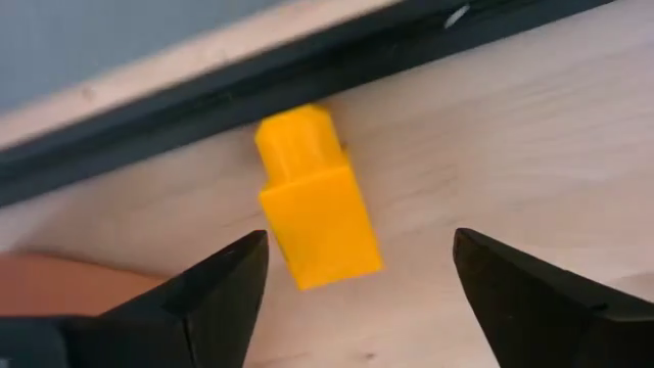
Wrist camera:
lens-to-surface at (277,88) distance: 4.3 inches
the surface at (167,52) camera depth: 4.5 inches
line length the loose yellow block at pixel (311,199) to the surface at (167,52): 2.8 inches
